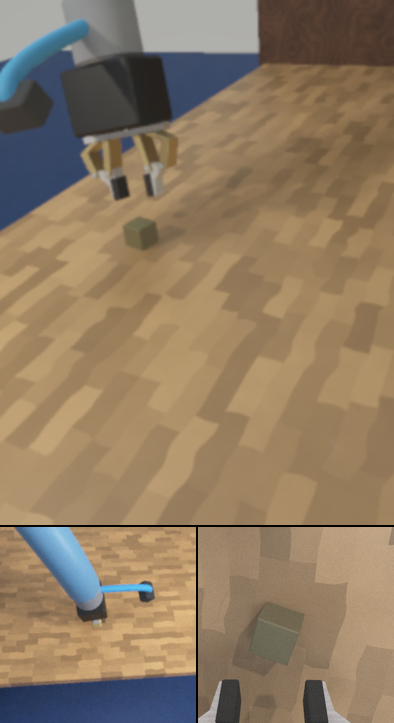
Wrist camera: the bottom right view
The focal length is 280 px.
Distance (the cube near (276, 633), the spot at (263, 659)) - 4.1 cm.
the cube near (276, 633) depth - 13.7 cm.
sensor-to-spot at (263, 659) distance - 17.2 cm.
the spot at (341, 697) depth value - 17.7 cm.
further back: the spot at (308, 567) or the spot at (238, 646) - The spot at (238, 646).
distance camera to the spot at (358, 690) - 17.3 cm.
nearer item, the spot at (289, 710) vs the spot at (270, 532) - The spot at (270, 532).
dist the spot at (270, 532) to the spot at (308, 567) - 2.6 cm.
